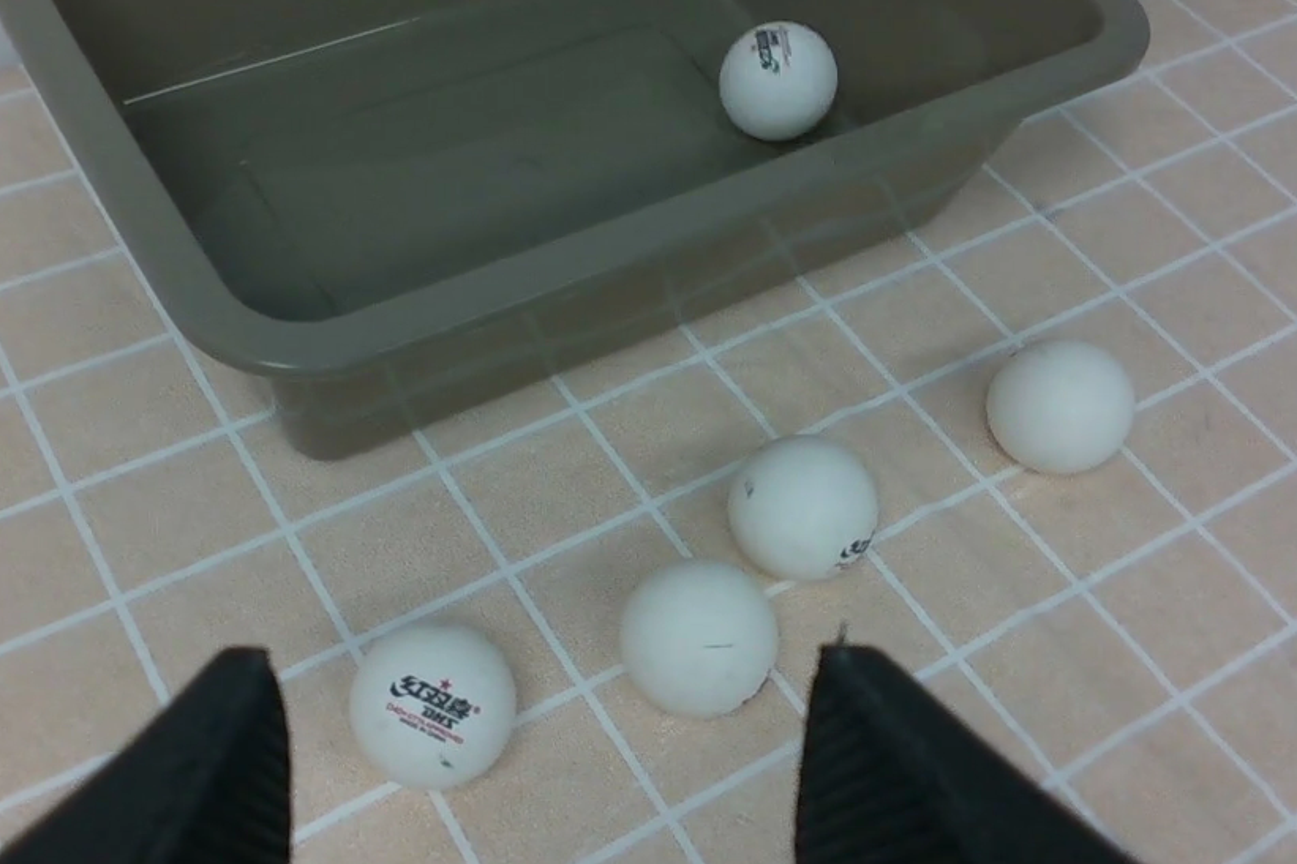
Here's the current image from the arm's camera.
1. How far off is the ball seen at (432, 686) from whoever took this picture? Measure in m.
Depth: 0.318 metres.
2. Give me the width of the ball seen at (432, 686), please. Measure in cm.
Around 3.8 centimetres across.
